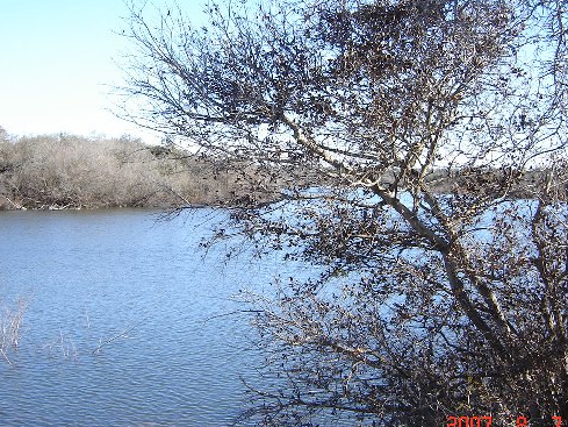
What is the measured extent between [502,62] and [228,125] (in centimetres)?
195

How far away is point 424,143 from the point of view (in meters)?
4.97

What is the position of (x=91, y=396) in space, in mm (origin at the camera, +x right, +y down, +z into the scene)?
(-2652, 2506, 9822)

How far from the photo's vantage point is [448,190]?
5.12 meters

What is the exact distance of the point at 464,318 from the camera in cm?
569

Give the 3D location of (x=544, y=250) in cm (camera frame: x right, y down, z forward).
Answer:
(167, 24, 465)

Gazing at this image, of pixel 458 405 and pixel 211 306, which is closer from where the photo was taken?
pixel 458 405

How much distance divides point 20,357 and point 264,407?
7.08 metres

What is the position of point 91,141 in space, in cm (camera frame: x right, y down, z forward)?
(-1508, -563, 5545)

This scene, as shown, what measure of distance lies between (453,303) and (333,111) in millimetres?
1659

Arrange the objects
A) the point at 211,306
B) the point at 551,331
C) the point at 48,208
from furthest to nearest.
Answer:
the point at 48,208 > the point at 211,306 > the point at 551,331

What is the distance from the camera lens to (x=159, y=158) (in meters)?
5.66

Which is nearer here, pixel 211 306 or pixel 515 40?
pixel 515 40

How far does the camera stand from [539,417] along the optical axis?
4.74 m

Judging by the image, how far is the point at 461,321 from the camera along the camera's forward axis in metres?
5.52

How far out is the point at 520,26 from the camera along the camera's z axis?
4853 millimetres

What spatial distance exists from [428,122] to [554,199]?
95 cm

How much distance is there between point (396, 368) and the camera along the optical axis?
5.14 m

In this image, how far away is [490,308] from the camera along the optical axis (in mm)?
5047

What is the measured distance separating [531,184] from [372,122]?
114 centimetres

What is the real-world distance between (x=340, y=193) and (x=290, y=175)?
1.27 ft

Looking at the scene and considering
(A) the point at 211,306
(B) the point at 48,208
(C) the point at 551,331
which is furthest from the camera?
(B) the point at 48,208

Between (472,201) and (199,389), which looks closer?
(472,201)
